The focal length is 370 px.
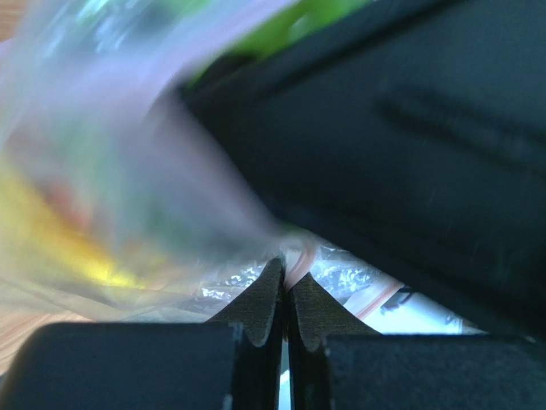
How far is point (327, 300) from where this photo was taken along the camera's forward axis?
0.09 metres

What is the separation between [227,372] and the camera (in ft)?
0.11

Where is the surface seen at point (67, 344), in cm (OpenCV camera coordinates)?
(-1.8, 1.2, 3.3)

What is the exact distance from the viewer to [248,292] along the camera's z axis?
99 millimetres

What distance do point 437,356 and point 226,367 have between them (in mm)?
19

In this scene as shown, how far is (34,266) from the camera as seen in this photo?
0.847ft

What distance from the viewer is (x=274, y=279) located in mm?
108

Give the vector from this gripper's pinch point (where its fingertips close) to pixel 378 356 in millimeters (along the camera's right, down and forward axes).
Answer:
(4, -7, -117)

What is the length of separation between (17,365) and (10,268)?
273mm

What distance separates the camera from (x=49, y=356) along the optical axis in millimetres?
32

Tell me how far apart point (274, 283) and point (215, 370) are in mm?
73

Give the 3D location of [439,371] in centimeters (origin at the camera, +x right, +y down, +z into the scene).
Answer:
(1.4, 1.4, 3.0)

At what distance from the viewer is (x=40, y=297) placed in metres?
0.26

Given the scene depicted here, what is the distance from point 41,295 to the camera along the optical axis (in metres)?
0.26

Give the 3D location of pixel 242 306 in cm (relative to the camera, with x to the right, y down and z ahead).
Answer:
(-0.7, 2.4, 8.8)

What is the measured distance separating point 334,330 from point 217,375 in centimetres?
1.1

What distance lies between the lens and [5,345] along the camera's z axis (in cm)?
25.8

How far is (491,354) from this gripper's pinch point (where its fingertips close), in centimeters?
11.8

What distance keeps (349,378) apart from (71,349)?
0.081 feet

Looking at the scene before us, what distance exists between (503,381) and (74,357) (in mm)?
36
